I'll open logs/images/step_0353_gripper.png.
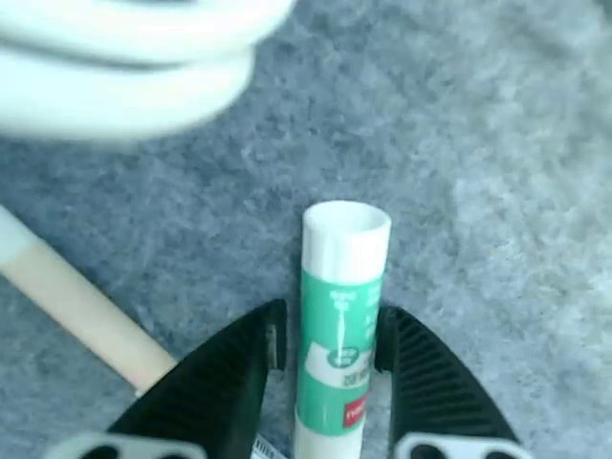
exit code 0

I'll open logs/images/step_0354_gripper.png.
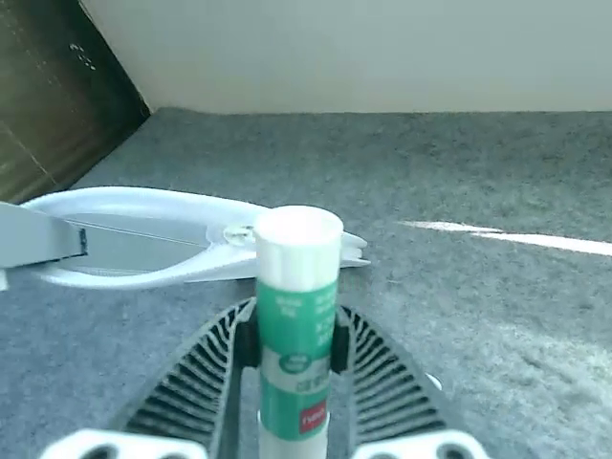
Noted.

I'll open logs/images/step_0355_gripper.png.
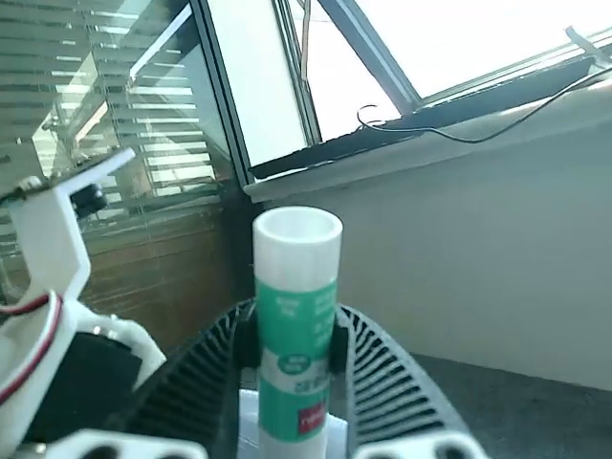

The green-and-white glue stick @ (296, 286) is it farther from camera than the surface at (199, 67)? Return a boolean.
false
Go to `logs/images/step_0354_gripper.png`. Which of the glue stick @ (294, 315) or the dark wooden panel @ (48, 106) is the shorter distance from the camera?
glue stick
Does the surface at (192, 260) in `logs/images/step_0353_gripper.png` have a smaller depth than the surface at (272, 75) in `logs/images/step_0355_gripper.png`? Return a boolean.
true
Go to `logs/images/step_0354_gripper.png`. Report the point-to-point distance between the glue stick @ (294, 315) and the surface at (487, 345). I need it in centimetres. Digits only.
19.4
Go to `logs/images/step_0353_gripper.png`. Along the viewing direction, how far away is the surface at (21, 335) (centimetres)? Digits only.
12.5
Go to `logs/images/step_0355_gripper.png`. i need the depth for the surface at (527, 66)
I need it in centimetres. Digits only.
75.1
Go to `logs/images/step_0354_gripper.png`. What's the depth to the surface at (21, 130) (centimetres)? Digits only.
58.6
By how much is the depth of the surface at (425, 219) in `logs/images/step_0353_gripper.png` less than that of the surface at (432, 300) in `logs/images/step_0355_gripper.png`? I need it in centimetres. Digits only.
40.5
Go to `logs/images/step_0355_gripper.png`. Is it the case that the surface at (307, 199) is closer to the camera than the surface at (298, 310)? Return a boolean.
false
